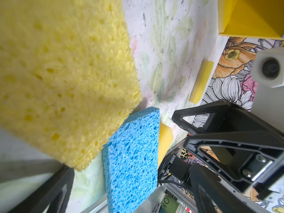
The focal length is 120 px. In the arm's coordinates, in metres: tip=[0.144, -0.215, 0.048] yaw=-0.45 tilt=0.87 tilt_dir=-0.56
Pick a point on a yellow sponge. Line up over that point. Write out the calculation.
Yellow sponge: pixel (49, 73)
Spot straight below the gripper: (110, 152)
Offset right in the picture ≈ -0.026 m
Offset up in the picture ≈ 0.075 m
Picture right, in the arm's axes = (cos(yaw), sin(yaw)) = (cos(-0.45), sin(-0.45)) = (0.900, -0.435)
Picture up, in the arm's axes = (-sin(yaw), cos(yaw)) = (0.435, 0.900)
Move = offset right × picture right + offset up × picture up = -0.026 × (0.900, -0.435) + 0.075 × (0.435, 0.900) = (0.009, 0.079) m
Target = tip + move = (0.144, -0.215) + (0.009, 0.079) = (0.153, -0.136) m
Distance to move = √(0.009² + 0.079²) = 0.080 m
Lined up before moving (within 0.02 m)? 0.080 ≥ 0.02, so no
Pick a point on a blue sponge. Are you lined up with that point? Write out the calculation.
Blue sponge: pixel (132, 156)
Spot straight below the gripper: (110, 152)
Offset right in the picture ≈ 0.022 m
Offset up in the picture ≈ -0.024 m
Picture right, in the arm's axes = (cos(yaw), sin(yaw)) = (cos(-0.45), sin(-0.45)) = (0.900, -0.435)
Picture up, in the arm's axes = (-sin(yaw), cos(yaw)) = (0.435, 0.900)
Move = offset right × picture right + offset up × picture up = 0.022 × (0.900, -0.435) + (-0.024) × (0.435, 0.900) = (0.009, -0.031) m
Target = tip + move = (0.144, -0.215) + (0.009, -0.031) = (0.153, -0.246) m
Distance to move = √(0.009² + (-0.031)²) = 0.032 m
Lined up (within 0.02 m)? 0.032 ≥ 0.02, so no
